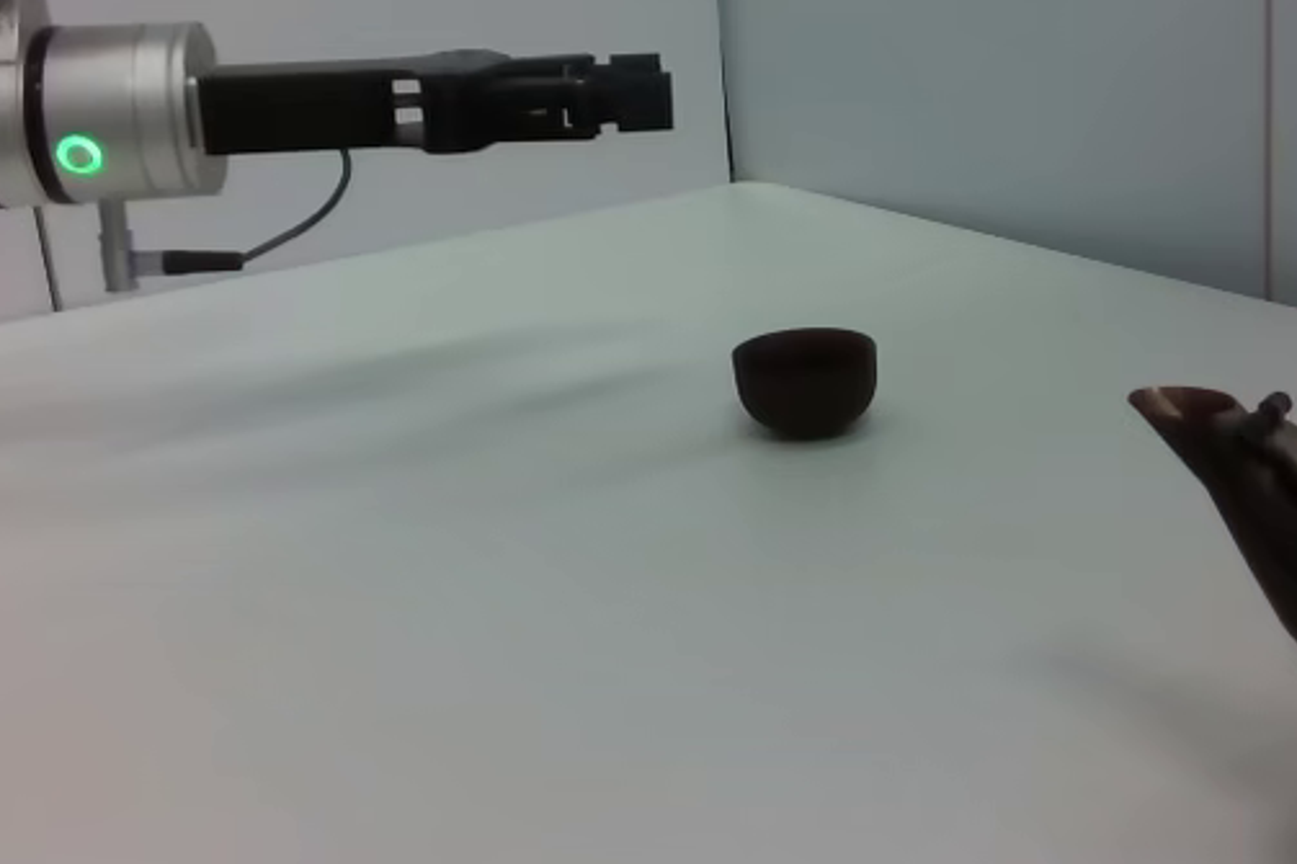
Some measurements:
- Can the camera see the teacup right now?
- yes
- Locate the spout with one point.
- column 1290, row 475
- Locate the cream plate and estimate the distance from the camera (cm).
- There isn't a cream plate in this view.
